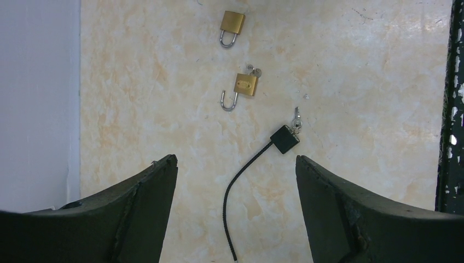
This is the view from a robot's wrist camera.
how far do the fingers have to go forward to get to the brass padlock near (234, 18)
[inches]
12 inches.
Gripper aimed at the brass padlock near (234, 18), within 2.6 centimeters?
No.
